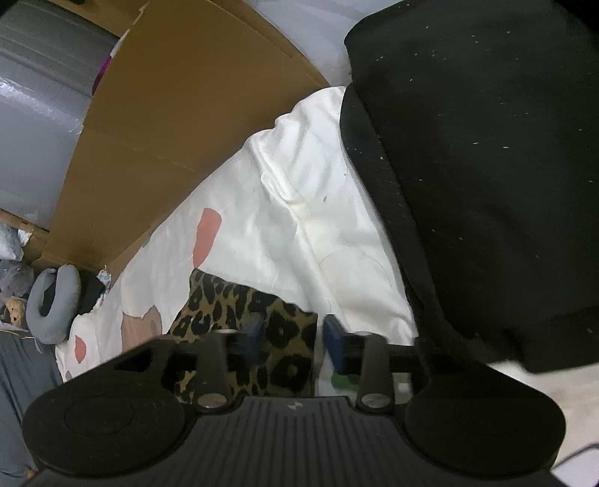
**I need the actual distance from the spot at (x=203, y=77) to the spot at (x=413, y=144), not the on-screen one. A rough figure will do. Use a full sentence.**
The spot at (x=413, y=144) lies at a distance from the spot at (x=203, y=77) of about 21 centimeters.

**How far is the spot at (x=299, y=237) away from the spot at (x=457, y=71)? A rough figure will do. Use a full sentence.**
Measured point to point, the spot at (x=299, y=237) and the spot at (x=457, y=71) are 16 centimeters apart.

**Is the spot at (x=306, y=261) in excess of 30 centimeters from the lens? Yes or no?**
no

**How far does the camera sit from the spot at (x=344, y=425)? A rough figure will do. Use a full sentence.**
The depth of the spot at (x=344, y=425) is 5 centimeters.

**Report the depth value at the spot at (x=413, y=144). A rough figure will do. Use a full sentence.**
The distance between the lens and the spot at (x=413, y=144) is 14 centimeters.

